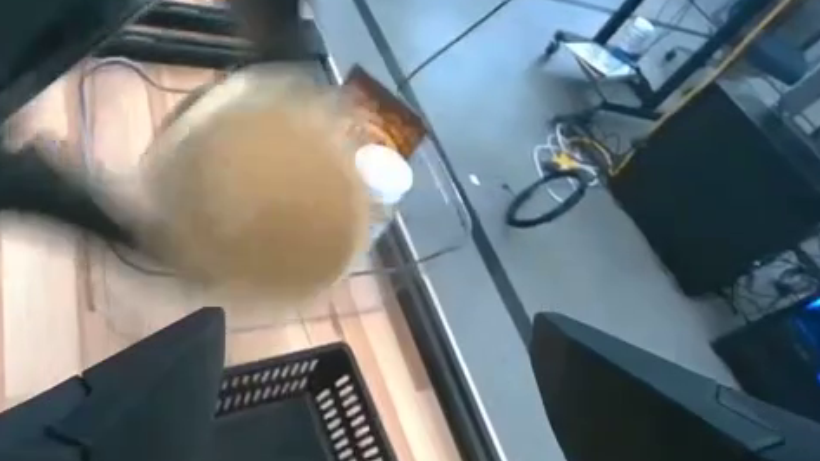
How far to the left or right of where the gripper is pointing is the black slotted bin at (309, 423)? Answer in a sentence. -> The sideways correction needed to align the end effector with the black slotted bin at (309, 423) is 3.1 cm left.
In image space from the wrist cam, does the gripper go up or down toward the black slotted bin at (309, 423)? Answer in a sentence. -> From the wrist cam's viewpoint, getting the tool on the black slotted bin at (309, 423) means going down.
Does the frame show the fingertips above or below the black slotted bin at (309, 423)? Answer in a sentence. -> The fingertips appear above the black slotted bin at (309, 423) in the frame.
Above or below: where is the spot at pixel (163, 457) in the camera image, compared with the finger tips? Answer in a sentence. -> The spot at pixel (163, 457) appears below the finger tips in the camera image.
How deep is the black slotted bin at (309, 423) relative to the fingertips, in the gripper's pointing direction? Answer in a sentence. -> The forward distance from the fingertips along the gripper's axis to the black slotted bin at (309, 423) is 22.0 cm.
